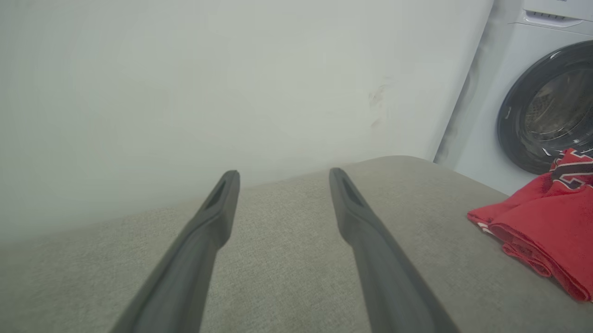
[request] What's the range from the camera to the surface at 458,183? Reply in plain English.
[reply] Depth: 44.3 centimeters.
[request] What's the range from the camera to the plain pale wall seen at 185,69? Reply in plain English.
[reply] Depth: 40.5 centimeters.
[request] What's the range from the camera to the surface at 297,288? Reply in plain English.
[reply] Depth: 20.7 centimeters.
